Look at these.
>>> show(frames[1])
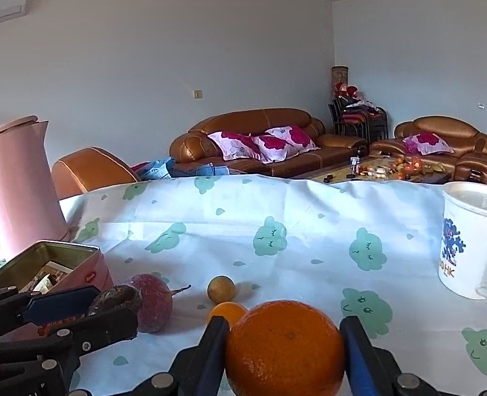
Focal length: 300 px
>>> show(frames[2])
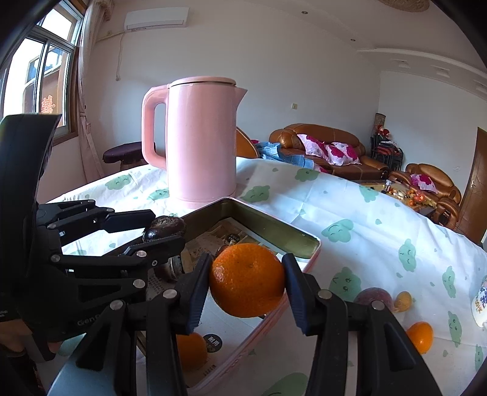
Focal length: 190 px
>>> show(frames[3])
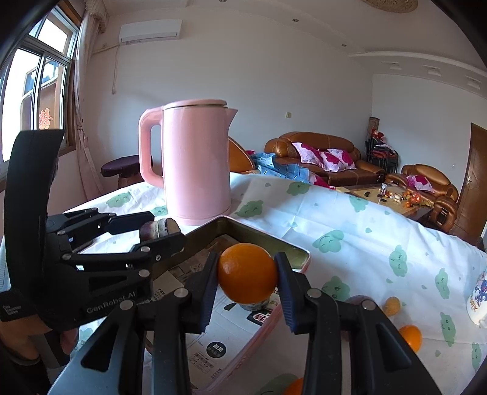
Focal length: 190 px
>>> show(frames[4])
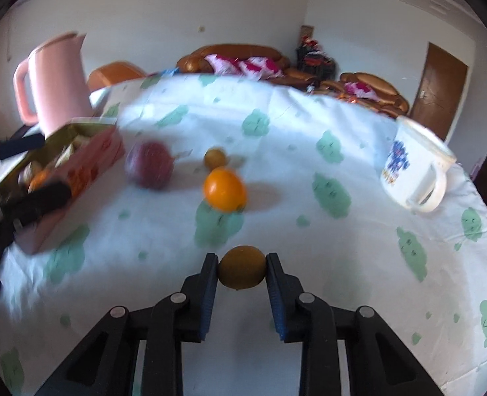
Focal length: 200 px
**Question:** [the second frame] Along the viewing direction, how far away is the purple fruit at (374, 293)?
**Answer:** About 5.1 inches.

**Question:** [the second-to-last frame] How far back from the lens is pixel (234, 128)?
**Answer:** About 93.5 inches.

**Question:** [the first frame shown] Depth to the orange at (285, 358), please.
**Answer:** About 3.4 inches.

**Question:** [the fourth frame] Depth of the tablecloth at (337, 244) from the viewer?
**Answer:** About 6.3 inches.

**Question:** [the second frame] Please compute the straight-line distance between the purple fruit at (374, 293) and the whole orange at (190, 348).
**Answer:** About 6.4 inches.

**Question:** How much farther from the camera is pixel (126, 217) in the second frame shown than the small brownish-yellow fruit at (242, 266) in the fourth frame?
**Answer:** 1.6 inches.

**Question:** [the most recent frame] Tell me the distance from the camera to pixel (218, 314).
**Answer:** About 4.5 inches.

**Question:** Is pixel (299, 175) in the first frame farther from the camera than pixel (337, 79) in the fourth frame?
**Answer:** No.

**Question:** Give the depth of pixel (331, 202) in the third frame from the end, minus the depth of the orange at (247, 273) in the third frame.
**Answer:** 8.7 inches.

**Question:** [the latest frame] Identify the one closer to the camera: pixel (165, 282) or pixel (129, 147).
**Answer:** Pixel (165, 282).

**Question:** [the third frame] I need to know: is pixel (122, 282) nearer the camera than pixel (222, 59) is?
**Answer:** Yes.

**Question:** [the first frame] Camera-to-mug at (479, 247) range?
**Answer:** About 7.6 inches.

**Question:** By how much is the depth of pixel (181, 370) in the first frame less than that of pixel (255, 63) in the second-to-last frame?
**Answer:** 77.7 inches.

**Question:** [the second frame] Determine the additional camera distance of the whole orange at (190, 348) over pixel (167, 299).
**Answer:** About 1.3 inches.

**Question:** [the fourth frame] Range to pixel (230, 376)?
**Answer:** About 3.3 inches.

